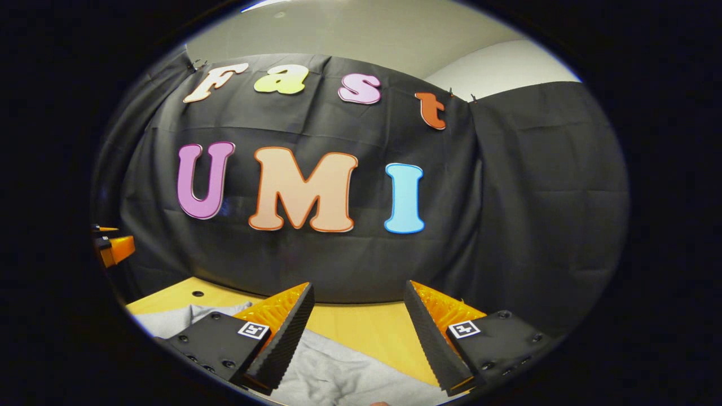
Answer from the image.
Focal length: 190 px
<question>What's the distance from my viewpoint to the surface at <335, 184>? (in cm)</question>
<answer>66.2cm</answer>
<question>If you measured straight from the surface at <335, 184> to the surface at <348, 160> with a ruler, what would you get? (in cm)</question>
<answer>12.1cm</answer>
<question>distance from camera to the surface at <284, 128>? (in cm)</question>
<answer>62.0cm</answer>
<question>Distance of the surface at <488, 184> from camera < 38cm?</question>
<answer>no</answer>
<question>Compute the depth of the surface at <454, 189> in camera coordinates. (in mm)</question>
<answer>830mm</answer>
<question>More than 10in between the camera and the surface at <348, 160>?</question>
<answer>yes</answer>
